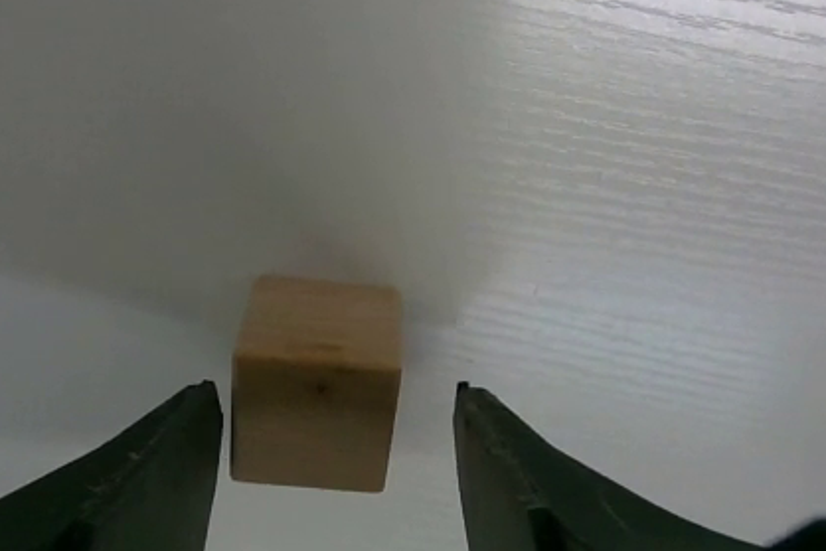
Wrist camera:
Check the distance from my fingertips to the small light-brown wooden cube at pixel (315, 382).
1.9 cm

